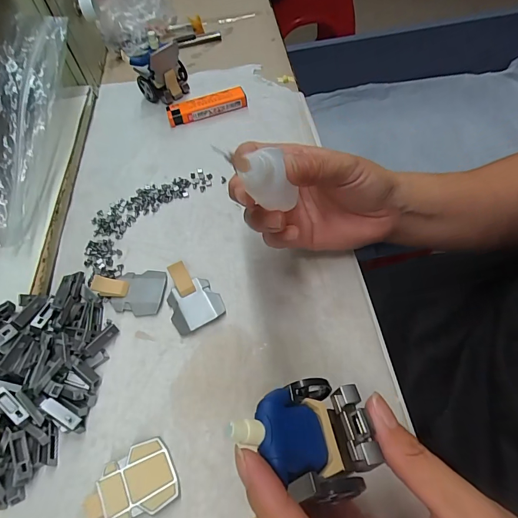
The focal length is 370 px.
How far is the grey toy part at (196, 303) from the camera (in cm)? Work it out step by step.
Edges: (171, 264), (205, 325)
Real span ≈ 4.8 cm
Span in the image = sqrt((205 - 171)^2 + (325 - 264)^2) = 70 px
Distance from the camera = focal length * real span / span in the image = 370 * 4.8 / 70 = 25.4 cm
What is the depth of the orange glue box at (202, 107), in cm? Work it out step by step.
Edges: (167, 117), (246, 96)
Real span ≈ 8.0 cm
Span in the image = sqrt((246 - 167)^2 + (117 - 96)^2) = 82 px
Distance from the camera = focal length * real span / span in the image = 370 * 8.0 / 82 = 36.1 cm
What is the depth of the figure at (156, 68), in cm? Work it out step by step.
Edges: (150, 47), (171, 103)
Real span ≈ 6.1 cm
Span in the image = sqrt((171 - 150)^2 + (103 - 47)^2) = 60 px
Distance from the camera = focal length * real span / span in the image = 370 * 6.1 / 60 = 37.6 cm
